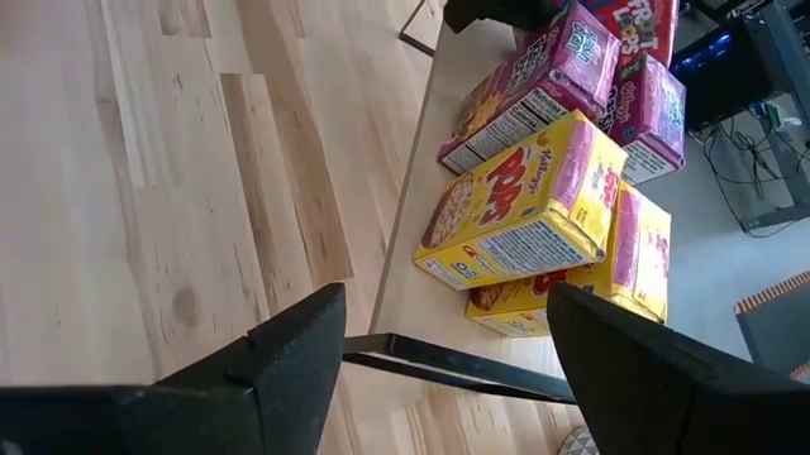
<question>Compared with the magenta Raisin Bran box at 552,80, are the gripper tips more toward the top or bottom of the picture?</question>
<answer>bottom</answer>
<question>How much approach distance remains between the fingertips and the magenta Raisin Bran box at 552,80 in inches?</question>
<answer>5.5</answer>
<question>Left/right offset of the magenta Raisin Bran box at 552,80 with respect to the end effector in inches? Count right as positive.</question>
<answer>2.5</answer>
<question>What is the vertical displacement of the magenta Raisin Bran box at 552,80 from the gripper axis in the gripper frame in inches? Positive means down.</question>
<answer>-2.1</answer>
